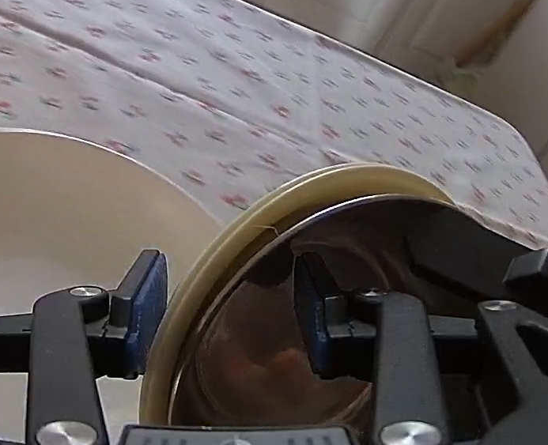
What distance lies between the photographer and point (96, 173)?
0.751ft

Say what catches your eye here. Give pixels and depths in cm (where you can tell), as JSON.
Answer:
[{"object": "cream bowl", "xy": [227, 248]}, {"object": "cherry-print tablecloth", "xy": [197, 73], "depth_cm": 38.7}, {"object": "steel bowl", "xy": [247, 353]}]

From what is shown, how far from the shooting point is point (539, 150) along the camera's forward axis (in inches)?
40.95

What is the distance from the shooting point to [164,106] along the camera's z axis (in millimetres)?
347

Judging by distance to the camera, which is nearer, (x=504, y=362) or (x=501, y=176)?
(x=504, y=362)

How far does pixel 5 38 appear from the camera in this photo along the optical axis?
316 millimetres

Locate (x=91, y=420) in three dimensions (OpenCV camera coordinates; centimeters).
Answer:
(-2.2, 2.5, 6.7)

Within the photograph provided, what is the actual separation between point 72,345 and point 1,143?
15.7 cm

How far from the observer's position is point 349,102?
0.462 metres

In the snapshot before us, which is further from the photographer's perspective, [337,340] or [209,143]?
[209,143]

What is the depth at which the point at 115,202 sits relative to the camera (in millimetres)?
231

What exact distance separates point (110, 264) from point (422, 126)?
344 millimetres

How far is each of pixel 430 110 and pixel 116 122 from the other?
31.9 cm

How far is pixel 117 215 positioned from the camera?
231 millimetres

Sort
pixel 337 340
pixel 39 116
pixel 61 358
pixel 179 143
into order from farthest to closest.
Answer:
pixel 179 143, pixel 39 116, pixel 337 340, pixel 61 358

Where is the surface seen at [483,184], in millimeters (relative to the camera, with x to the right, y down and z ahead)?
(178, -28, 475)

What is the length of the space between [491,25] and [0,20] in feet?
5.034

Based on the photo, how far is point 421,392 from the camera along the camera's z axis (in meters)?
0.074
